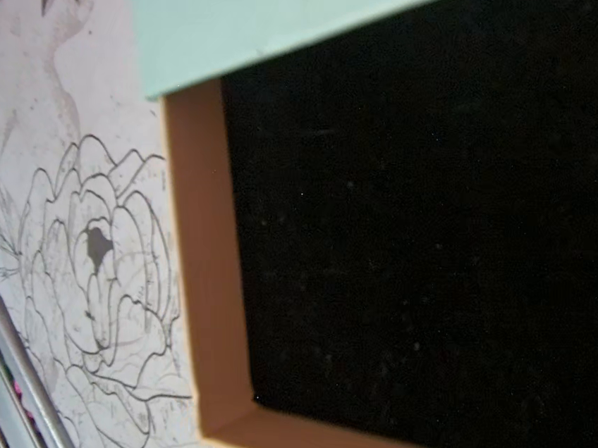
So how far away from us is the drawer located at (x=213, y=262) in this picture?
Answer: Approx. 107 mm.
For the log: distance between the surface at (x=56, y=156) and the drawer located at (x=213, y=262)?
Answer: Approx. 121 mm.
Which is at less depth: the surface at (x=108, y=284) or the surface at (x=428, y=349)?
Answer: The surface at (x=428, y=349).
So how far away from us is the surface at (x=154, y=38) in this picture?
Answer: Approx. 98 mm.
